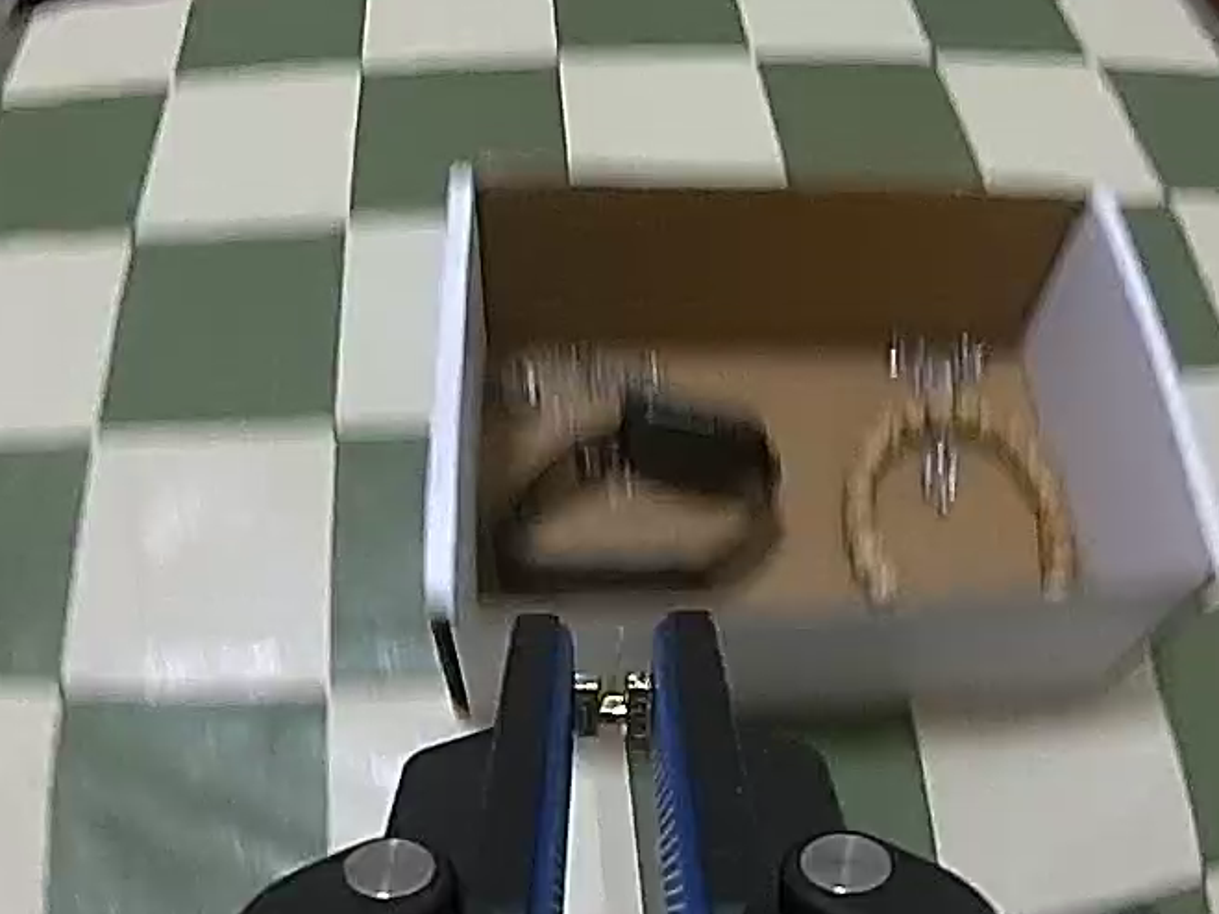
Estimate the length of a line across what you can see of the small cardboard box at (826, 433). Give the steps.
Real size ~ 13.7 cm
Opposite edges: (818, 707), (835, 189)
Size in pixels = sqrt((835 - 818)**2 + (707 - 189)**2) = 518 px
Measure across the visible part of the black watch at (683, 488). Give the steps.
Real size ~ 7.2 cm
Opposite edges: (512, 494), (777, 485)
Size in pixels = sqrt((777 - 512)**2 + (494 - 485)**2) = 265 px
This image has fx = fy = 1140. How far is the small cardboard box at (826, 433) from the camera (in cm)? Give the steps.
Depth = focal length * real size / size in pixels = 1140 * 13.7 / 518 = 30.2 cm
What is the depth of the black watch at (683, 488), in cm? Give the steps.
Depth = focal length * real size / size in pixels = 1140 * 7.2 / 265 = 31.0 cm
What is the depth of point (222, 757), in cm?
26.8
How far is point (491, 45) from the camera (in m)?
0.43
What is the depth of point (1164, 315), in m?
0.37
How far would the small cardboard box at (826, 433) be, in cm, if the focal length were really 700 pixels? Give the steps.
Depth = focal length * real size / size in pixels = 700 * 13.7 / 518 = 18.5 cm
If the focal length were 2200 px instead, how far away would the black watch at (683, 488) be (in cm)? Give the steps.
Depth = focal length * real size / size in pixels = 2200 * 7.2 / 265 = 59.8 cm
